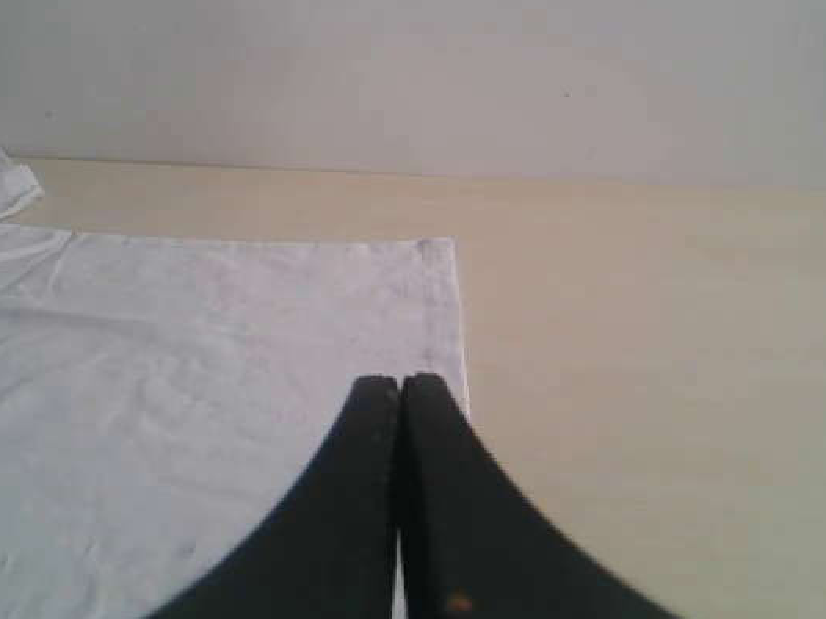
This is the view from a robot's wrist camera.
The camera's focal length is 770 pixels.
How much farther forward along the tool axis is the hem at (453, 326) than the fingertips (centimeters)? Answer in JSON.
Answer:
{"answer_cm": 33.3}
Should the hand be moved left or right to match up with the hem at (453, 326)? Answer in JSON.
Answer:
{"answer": "right"}
